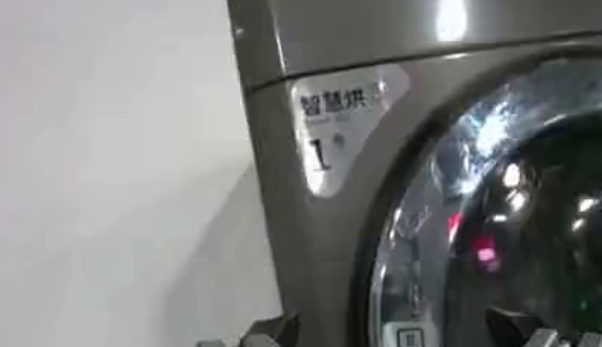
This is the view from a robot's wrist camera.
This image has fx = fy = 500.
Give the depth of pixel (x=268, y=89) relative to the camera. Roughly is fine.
56 centimetres.

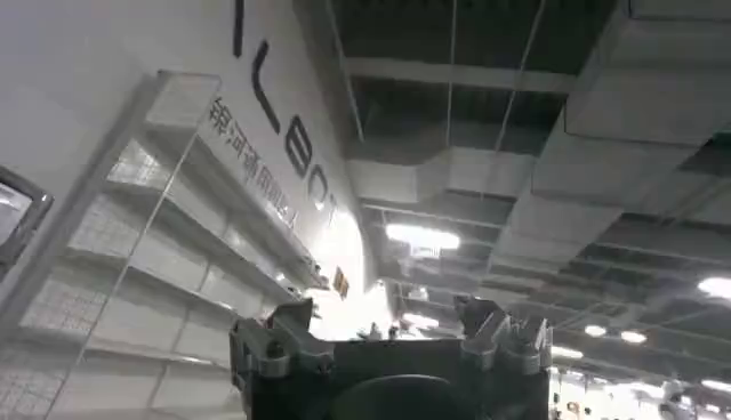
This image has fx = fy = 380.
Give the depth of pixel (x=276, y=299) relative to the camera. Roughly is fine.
344 centimetres.

